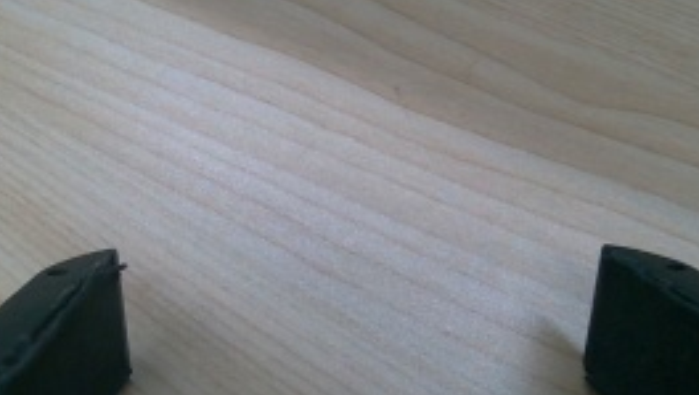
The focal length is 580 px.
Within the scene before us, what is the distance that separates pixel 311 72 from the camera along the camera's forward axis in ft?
0.461

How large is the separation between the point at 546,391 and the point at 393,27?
93 millimetres

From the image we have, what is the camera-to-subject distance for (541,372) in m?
0.107

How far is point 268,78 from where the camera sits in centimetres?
13.9

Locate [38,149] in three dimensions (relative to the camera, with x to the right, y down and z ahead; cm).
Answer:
(-6.9, -1.1, 12.4)

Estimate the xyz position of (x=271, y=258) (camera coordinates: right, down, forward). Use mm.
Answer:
(-16, 12, 115)

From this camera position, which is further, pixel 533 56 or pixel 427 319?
pixel 533 56

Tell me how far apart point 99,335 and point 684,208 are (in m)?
0.118

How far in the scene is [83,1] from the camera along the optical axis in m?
0.148

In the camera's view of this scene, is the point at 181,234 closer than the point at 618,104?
Yes

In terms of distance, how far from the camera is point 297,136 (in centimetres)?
13.0

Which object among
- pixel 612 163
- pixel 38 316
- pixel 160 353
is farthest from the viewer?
pixel 612 163

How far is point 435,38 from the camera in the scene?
149mm

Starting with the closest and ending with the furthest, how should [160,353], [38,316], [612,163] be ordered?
[38,316], [160,353], [612,163]

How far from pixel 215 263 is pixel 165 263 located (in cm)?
1.0

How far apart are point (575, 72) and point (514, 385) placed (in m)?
0.080

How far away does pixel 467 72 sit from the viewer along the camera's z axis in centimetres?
14.3

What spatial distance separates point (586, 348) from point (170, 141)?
9.5 centimetres

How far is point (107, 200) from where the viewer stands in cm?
11.9

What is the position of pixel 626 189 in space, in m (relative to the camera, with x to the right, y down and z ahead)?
(0.059, -0.001, 0.129)

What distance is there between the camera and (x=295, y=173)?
0.411ft

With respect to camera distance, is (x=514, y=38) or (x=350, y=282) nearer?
(x=350, y=282)

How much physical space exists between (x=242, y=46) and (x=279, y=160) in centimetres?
3.5
